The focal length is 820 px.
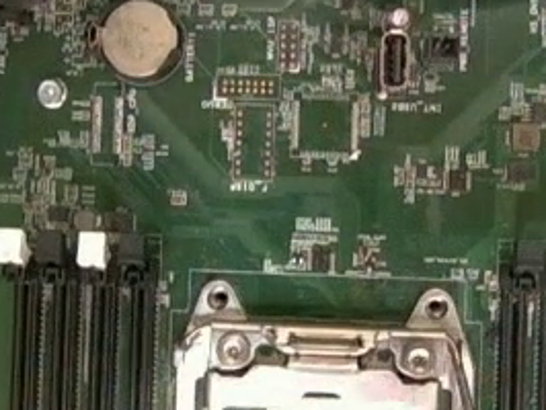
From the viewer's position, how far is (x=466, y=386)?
0.672 ft

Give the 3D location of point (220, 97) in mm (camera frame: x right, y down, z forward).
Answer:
(-14, -28, 212)

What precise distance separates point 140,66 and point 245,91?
28 mm

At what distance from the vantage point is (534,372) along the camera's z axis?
20.5cm

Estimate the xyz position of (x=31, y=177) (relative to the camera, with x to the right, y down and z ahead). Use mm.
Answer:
(-63, -7, 215)

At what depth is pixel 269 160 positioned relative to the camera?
0.694 ft

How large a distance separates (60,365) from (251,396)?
51mm

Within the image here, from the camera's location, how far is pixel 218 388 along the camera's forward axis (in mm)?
205

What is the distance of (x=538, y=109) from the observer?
20.7 centimetres

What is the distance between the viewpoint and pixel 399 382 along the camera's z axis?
0.20m

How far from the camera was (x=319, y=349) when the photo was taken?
0.20 m

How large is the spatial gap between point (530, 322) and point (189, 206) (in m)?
0.09

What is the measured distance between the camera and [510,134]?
20.7 centimetres

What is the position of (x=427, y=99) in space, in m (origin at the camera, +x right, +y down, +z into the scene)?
(0.040, -0.027, 0.210)

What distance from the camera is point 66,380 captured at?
212 millimetres

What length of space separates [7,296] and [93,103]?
0.06 meters
